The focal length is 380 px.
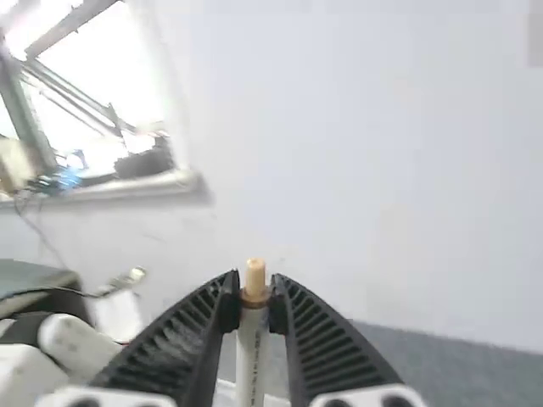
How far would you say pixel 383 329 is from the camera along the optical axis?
0.560 meters

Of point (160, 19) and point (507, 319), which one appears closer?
point (507, 319)

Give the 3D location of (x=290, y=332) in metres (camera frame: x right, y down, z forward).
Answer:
(0.003, 0.034, 0.100)

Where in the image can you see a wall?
(382, 128)

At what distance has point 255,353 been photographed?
127 millimetres

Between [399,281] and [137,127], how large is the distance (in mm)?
751

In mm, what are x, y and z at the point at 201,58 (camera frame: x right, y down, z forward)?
(-129, -241, 633)

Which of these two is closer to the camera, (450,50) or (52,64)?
(450,50)

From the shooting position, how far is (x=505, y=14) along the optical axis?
38.2 centimetres

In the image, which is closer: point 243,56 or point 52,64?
point 243,56

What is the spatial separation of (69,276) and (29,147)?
0.497m

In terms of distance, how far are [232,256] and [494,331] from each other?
18.16 inches

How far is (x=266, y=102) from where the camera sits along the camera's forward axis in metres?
0.589

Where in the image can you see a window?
(76, 93)

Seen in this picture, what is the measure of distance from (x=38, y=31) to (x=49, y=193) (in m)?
0.476

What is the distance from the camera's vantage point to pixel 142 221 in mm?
916

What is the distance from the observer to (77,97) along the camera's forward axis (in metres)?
1.102

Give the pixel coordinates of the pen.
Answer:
(253, 338)

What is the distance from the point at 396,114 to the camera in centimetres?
48.3

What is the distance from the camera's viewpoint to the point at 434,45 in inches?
16.93
